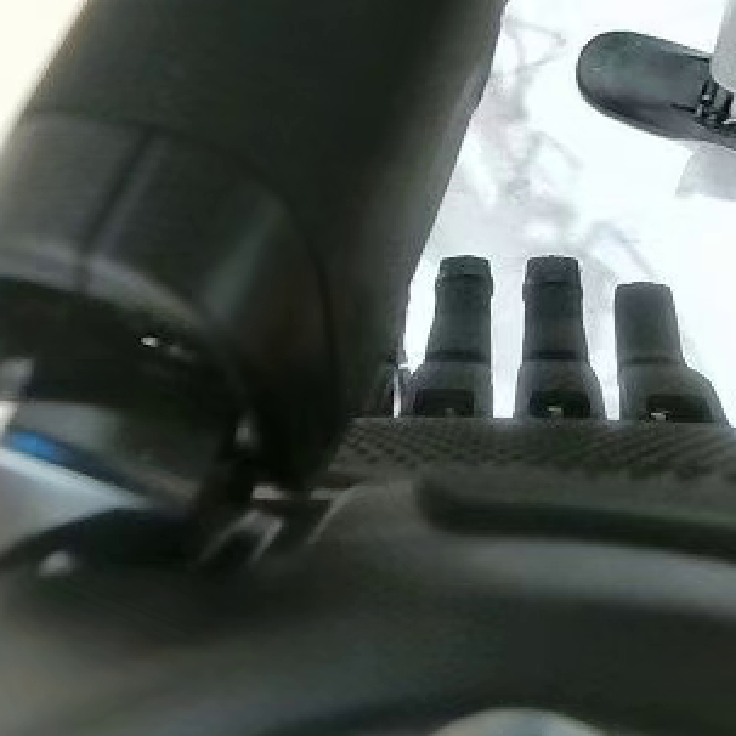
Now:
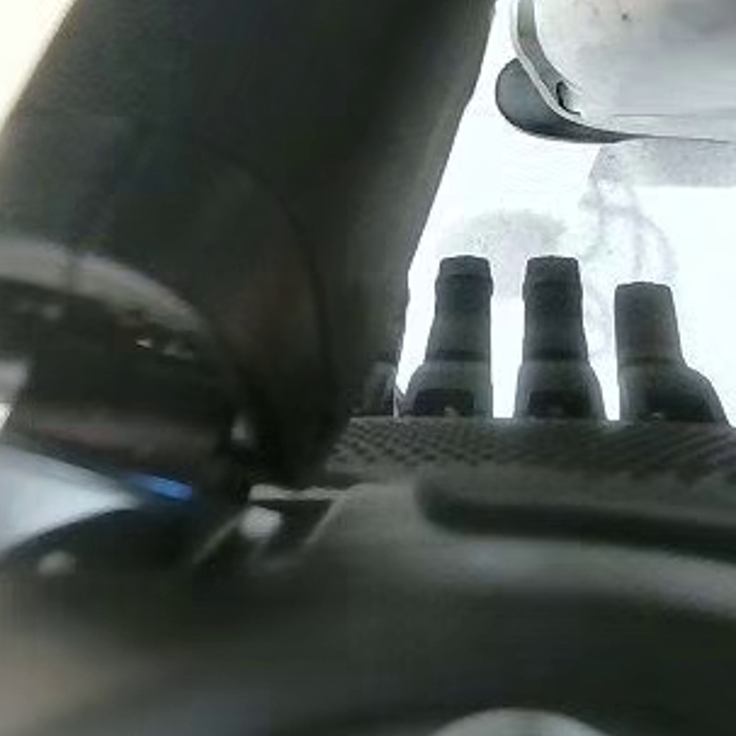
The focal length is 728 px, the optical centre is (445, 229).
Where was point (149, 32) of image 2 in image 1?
on the gripper
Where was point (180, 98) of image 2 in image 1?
on the gripper
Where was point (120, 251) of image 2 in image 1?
on the gripper
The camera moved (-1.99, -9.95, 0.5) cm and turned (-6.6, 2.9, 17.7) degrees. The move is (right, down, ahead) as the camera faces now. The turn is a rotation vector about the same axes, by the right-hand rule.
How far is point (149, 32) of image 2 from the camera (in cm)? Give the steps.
In image 1: it moves with the camera, so can't triangulate
Depth ~ 5.5 cm
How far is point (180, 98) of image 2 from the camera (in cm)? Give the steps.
In image 1: it moves with the camera, so can't triangulate
Depth ~ 5.3 cm
